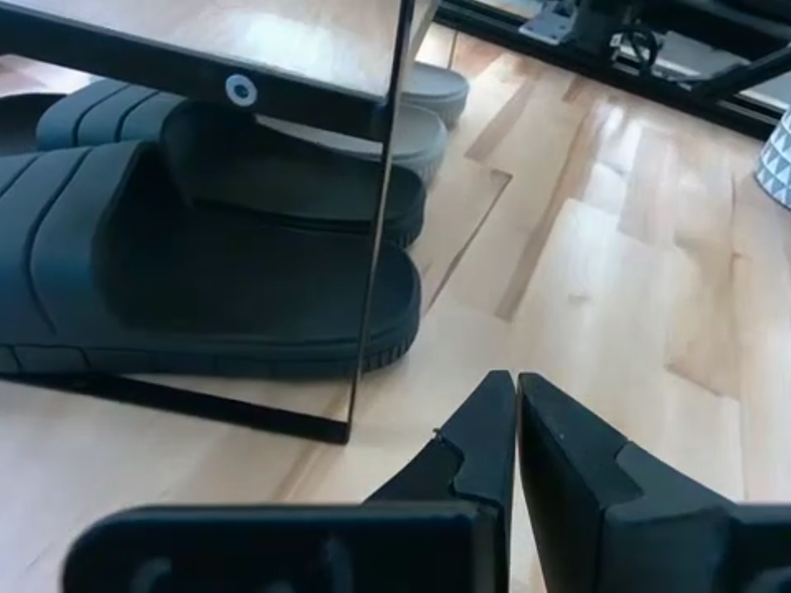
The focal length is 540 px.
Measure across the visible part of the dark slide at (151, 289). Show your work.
Actual size: about 10.3 cm
Edge pixels: (150, 371), (153, 144)
Apparent size = sqrt((153 - 150)^2 + (371 - 144)^2) = 227 px
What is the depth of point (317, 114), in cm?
14.3
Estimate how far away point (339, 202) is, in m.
0.31
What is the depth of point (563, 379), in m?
0.30
